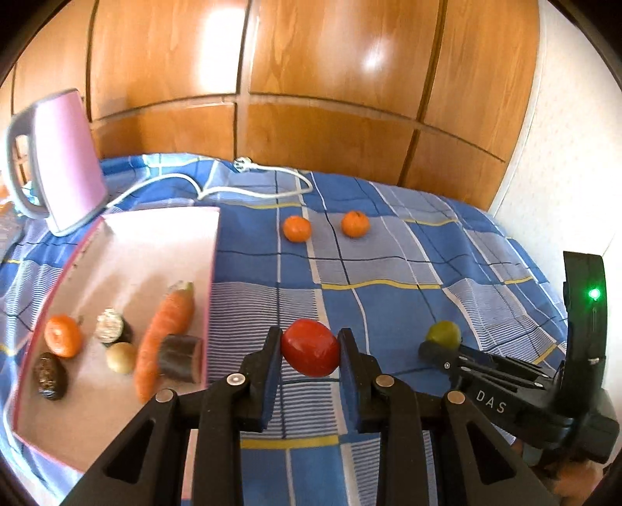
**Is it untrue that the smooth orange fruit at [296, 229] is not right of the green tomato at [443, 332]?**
no

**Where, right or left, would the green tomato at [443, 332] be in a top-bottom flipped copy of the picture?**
right

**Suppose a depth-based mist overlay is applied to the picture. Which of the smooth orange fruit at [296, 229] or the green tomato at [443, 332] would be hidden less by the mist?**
the green tomato

